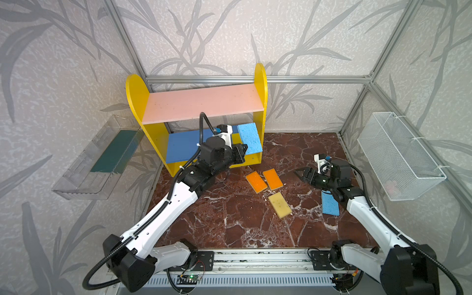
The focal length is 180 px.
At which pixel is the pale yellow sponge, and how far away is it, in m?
(277, 202), 0.902 m
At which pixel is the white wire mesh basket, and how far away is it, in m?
(397, 174), 0.795 m
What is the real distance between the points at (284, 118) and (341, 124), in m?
0.399
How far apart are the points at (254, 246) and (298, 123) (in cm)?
81.4
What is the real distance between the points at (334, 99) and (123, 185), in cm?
121.9
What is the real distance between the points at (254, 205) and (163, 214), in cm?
54.6
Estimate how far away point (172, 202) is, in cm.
45.4
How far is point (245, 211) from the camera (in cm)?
89.8
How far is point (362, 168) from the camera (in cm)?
108.3
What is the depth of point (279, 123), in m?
1.236
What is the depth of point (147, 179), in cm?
102.3
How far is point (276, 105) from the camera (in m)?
1.129
